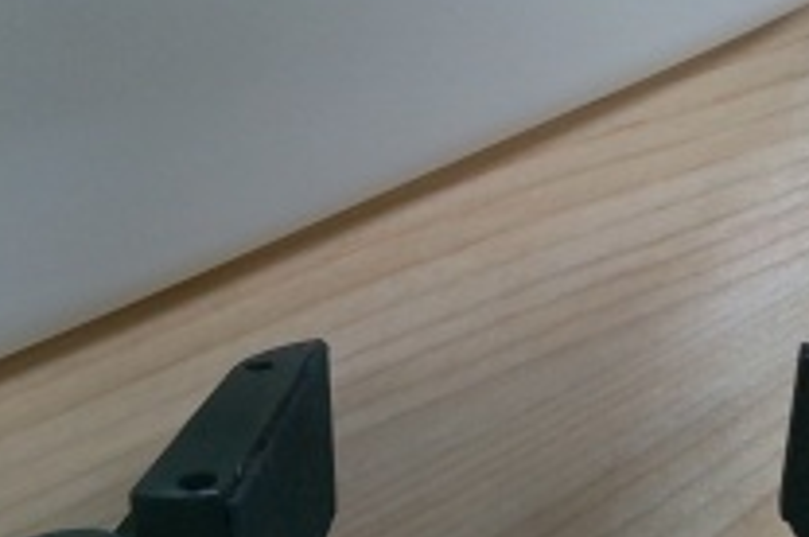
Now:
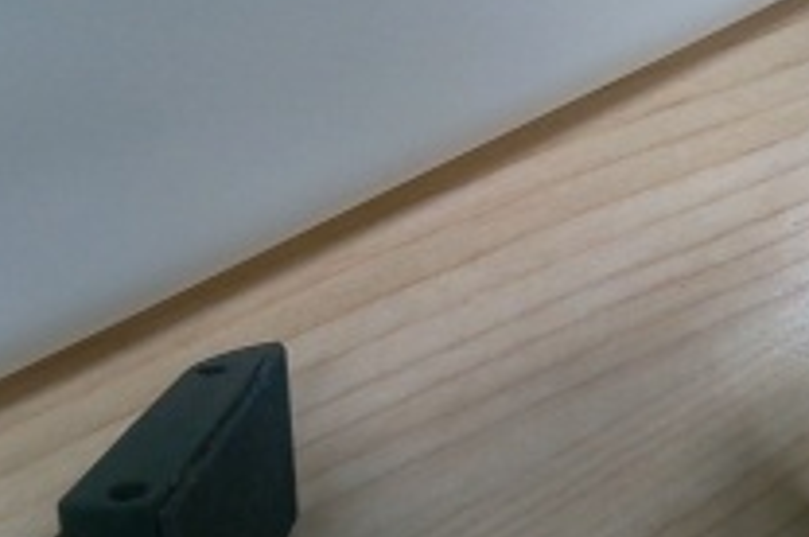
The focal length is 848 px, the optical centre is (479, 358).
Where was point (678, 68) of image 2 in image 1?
[635, 95]
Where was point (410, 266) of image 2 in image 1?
[409, 251]
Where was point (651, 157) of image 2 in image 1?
[611, 170]
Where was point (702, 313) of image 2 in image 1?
[648, 300]
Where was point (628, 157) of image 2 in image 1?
[592, 169]
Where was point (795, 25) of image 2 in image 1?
[733, 64]
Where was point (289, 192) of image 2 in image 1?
[315, 185]
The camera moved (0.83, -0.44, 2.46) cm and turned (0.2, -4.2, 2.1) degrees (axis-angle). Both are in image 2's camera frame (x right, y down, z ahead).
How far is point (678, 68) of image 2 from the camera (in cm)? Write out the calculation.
Same point in image 1: (635, 95)
Lens distortion: small
With the camera's turn undone = (635, 95) rotated by (-0.2, 4.2, -2.1) degrees = (690, 87)
Disparity in y = 87 - 68 = 19 px
Pixels from centre = 87 - 358 = -271 px
Depth = (focal length · move down - pixels from centre · move ahead) / disparity = (848 · (-0.44) - (-271) · 2.46) / 19 = (-373.12 - (-666.66)) / 19 = 293.54 / 19 = 15.4 cm
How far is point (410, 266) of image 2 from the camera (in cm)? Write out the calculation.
Same point in image 1: (409, 251)
Lens distortion: small
With the camera's turn undone = (409, 251) rotated by (-0.2, 4.2, -2.1) degrees = (468, 256)
Disparity in x = 468 - 410 = 58 px
Pixels from centre = 468 - 479 = -11 px
Depth = (focal length · move right - pixels from centre · move ahead) / disparity = (848 · 0.83 - (-11) · 2.46) / 58 = (703.84 - (-27.06)) / 58 = 730.9 / 58 = 12.6 cm
